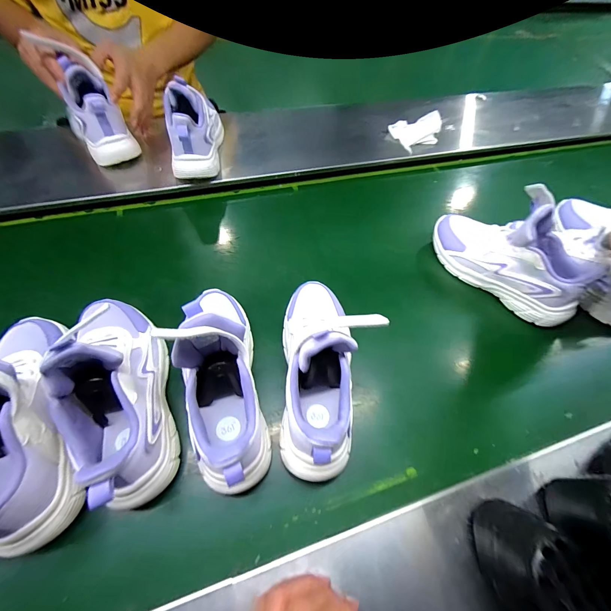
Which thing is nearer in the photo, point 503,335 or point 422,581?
point 422,581

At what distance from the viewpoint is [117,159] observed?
0.535 meters

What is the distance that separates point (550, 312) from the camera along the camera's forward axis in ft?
1.473

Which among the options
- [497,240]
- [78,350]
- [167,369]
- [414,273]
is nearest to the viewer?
[78,350]

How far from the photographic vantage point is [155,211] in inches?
21.55

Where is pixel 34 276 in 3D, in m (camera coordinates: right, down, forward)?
(-0.427, -0.046, 0.465)

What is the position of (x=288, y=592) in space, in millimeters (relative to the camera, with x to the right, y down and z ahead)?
(-13, 231, 239)

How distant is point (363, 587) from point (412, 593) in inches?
1.81

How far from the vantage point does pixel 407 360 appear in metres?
0.557

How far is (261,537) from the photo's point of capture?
1.024ft

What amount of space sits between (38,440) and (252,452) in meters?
0.199

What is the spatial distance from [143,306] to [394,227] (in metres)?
0.473

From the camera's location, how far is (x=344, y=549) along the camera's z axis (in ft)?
0.949

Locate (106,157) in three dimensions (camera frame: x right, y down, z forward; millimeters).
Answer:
(-351, -261, 521)

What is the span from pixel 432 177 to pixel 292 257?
378mm

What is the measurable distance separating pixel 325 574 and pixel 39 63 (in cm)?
84.5

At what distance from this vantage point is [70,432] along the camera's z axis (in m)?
0.279

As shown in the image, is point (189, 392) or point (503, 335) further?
point (503, 335)

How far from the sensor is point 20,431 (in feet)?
0.862

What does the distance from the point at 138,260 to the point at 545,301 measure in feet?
2.167

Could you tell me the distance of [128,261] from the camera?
1.677ft

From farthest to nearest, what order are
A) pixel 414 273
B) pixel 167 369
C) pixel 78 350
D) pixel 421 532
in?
pixel 414 273 → pixel 167 369 → pixel 421 532 → pixel 78 350

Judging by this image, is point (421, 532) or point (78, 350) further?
point (421, 532)
